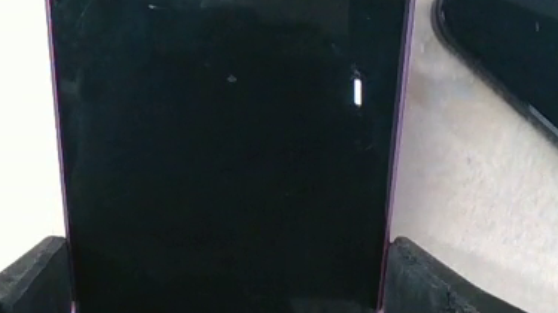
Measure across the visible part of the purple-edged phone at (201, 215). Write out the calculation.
Physical span ≈ 6.8 cm
Opposite edges: (66, 215), (389, 215)
Span in pixels = 389 - 66 = 323 px
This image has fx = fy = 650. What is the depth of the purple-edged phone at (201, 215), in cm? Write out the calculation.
Distance from the camera = focal length × physical span / span in pixels = 650 × 6.8 / 323 = 13.7 cm
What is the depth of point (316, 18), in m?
0.121
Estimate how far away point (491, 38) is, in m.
0.163
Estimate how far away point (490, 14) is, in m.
0.163
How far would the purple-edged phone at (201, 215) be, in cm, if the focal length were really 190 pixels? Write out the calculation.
Distance from the camera = focal length × physical span / span in pixels = 190 × 6.8 / 323 = 4.0 cm
